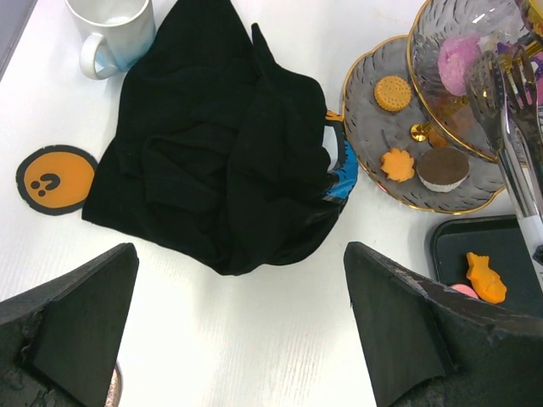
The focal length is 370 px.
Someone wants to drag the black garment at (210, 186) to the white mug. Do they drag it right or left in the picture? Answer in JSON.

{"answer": "left"}

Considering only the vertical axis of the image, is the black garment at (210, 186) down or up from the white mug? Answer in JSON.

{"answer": "down"}

